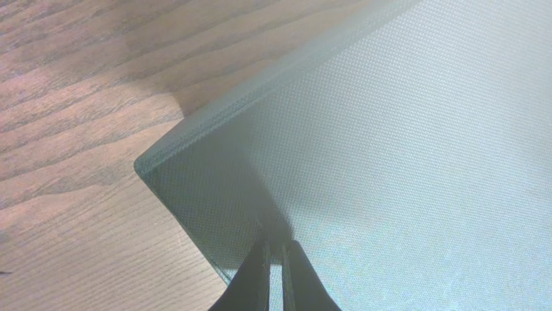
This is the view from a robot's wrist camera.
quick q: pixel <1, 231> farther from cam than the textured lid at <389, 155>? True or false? True
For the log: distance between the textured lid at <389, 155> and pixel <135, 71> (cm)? 13.4 cm
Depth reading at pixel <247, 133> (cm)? 8.1 cm
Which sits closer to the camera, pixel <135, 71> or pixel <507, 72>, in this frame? Pixel <507, 72>
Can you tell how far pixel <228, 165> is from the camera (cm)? 8.4 cm
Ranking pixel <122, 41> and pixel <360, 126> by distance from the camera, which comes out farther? Pixel <122, 41>
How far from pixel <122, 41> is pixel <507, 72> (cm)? 16.6 cm
